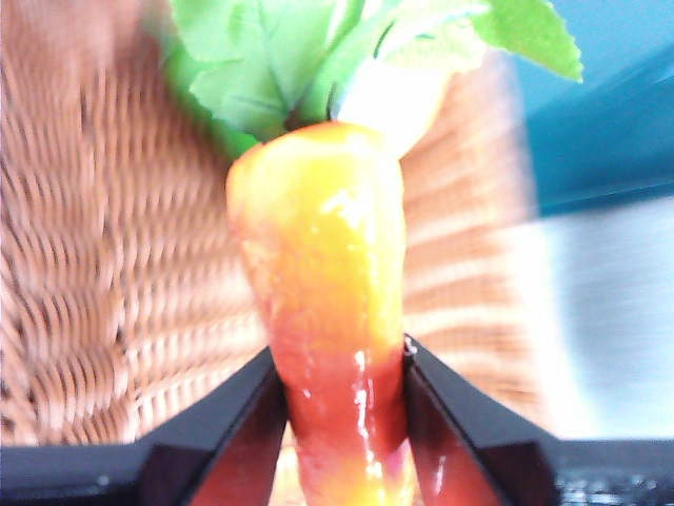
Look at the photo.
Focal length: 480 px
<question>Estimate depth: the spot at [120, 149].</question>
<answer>The spot at [120, 149] sits about 20.2cm away.</answer>
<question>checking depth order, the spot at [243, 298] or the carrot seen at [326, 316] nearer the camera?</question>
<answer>Pretty sure it's the carrot seen at [326, 316].</answer>
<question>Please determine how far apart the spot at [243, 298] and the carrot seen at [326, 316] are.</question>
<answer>Approximately 12.4cm.</answer>
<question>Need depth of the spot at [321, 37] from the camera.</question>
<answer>Close to 9.5cm.</answer>
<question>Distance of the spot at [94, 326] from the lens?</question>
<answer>17.9cm or so.</answer>
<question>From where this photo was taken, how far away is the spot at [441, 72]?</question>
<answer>I'd estimate 11.4cm.</answer>
